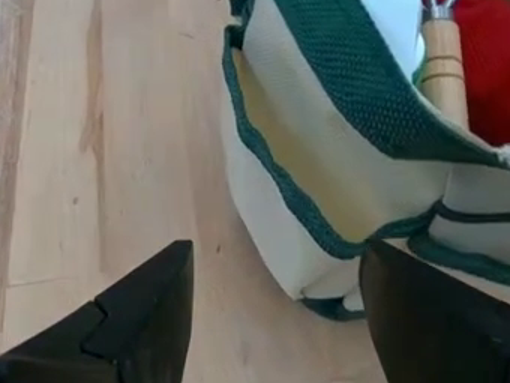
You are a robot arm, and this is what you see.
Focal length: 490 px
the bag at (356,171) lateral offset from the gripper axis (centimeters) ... 2.4 right
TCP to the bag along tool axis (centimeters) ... 2.5
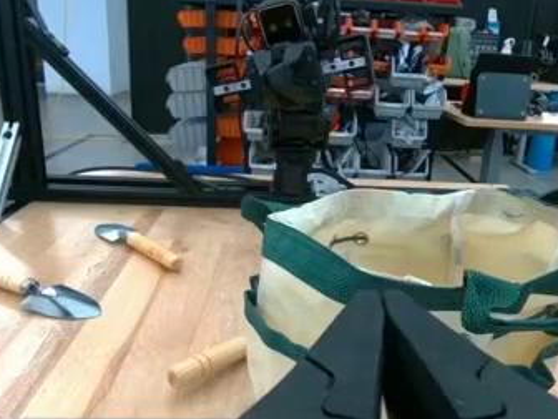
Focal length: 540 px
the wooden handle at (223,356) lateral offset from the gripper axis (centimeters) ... 8.3 left
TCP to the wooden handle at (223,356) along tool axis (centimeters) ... 23.7
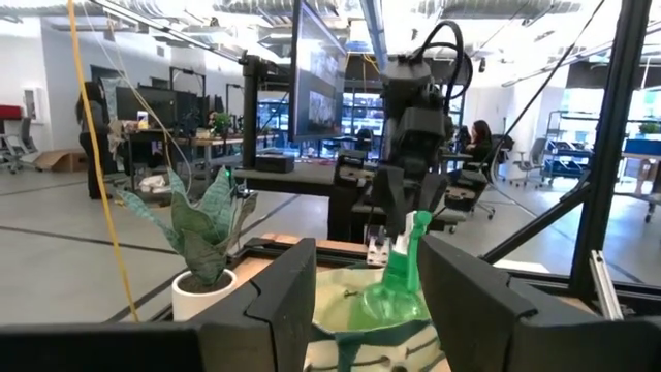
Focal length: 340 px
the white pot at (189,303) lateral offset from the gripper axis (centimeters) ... 21.3 left
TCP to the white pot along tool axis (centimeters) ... 28.7
